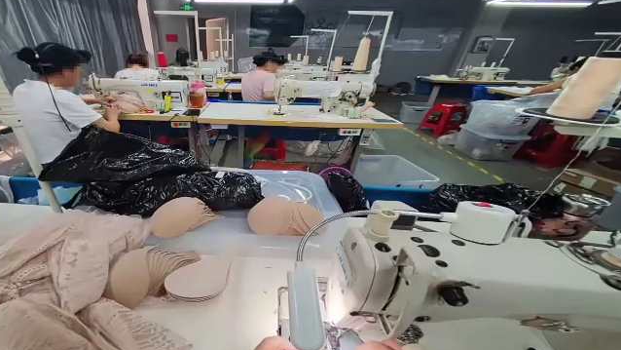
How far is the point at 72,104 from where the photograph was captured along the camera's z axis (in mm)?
1077

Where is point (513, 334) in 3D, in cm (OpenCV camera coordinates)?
(25.7, 27.9, 45.9)

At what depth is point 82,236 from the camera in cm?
38.9

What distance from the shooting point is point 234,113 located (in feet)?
5.35

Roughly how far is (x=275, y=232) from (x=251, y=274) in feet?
0.35

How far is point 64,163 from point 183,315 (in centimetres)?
38.6

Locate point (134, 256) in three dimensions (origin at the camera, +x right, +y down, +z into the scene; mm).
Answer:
(-255, 158, 390)

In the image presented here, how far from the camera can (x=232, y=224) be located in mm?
564

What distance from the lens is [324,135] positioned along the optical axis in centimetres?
189.3

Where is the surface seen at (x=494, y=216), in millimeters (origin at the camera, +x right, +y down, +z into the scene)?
(154, 49, 304)

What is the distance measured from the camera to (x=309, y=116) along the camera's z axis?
68.64 inches

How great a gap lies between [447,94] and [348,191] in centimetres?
414.0

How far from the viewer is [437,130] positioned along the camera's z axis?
429.3cm

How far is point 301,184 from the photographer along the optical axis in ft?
2.56

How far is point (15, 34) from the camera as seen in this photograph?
2.36 meters

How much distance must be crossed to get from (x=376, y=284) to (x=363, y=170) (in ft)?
6.74
